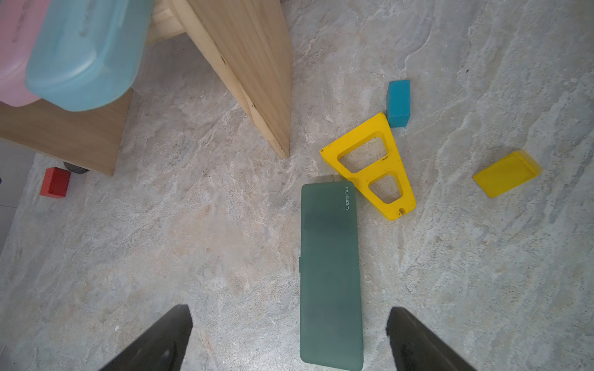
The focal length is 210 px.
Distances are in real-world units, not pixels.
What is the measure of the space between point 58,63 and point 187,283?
292mm

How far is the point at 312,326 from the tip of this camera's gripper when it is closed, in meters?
0.179

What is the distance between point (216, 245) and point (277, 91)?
231 millimetres

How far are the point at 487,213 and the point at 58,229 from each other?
759 millimetres

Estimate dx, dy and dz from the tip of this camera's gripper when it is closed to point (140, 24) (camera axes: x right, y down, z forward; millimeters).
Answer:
(-89, -146, 29)

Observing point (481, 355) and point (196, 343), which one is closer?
point (481, 355)

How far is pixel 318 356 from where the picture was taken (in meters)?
0.236

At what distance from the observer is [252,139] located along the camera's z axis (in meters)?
0.352

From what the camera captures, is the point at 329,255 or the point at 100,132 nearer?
the point at 329,255

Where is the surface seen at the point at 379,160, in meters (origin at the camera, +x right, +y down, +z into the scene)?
(0.118, -0.042, 0.270)

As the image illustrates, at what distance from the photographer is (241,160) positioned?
349 millimetres

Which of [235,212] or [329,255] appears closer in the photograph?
[329,255]

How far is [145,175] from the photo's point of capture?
1.345 feet

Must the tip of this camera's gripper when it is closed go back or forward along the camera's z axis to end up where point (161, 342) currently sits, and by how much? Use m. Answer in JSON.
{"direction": "back", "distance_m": 0.023}

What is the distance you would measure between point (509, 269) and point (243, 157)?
14.15 inches

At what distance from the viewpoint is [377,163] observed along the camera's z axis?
270mm

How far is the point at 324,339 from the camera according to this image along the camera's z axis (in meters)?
0.239

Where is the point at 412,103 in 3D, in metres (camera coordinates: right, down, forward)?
(0.170, -0.118, 0.286)

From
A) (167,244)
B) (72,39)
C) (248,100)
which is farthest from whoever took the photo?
(167,244)

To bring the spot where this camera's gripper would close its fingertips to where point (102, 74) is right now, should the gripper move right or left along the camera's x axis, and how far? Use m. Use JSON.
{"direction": "left", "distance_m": 0.101}

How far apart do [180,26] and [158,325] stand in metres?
0.162

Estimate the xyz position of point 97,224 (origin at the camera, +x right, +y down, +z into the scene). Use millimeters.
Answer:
(-383, 54, 419)

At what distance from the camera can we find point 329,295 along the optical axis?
24.7 cm

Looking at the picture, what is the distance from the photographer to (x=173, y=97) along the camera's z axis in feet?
1.429

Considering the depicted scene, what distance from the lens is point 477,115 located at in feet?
0.850

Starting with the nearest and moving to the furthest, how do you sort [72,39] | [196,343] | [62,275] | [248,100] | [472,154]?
1. [72,39]
2. [248,100]
3. [472,154]
4. [196,343]
5. [62,275]

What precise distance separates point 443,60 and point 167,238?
492mm
